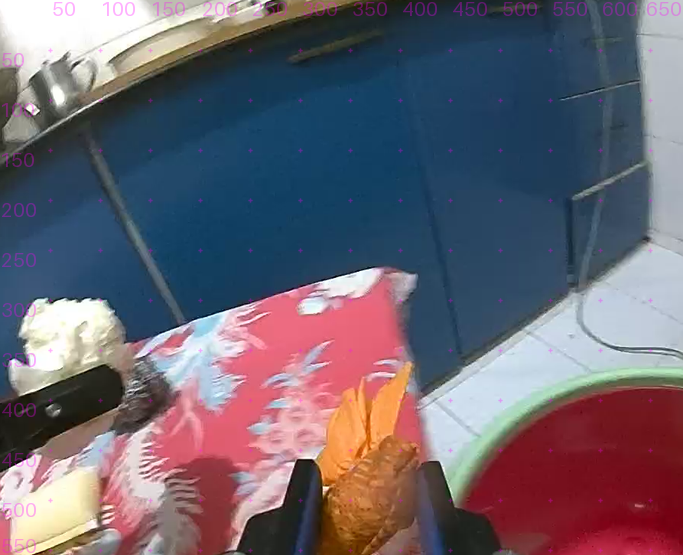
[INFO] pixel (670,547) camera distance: 11.9 inches.
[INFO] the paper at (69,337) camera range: 6.7 inches.
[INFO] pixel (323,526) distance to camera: 4.1 inches.
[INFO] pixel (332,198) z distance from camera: 29.0 inches.
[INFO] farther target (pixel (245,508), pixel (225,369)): Pixel (225,369).
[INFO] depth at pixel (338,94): 26.7 inches.
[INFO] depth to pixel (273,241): 28.1 inches.
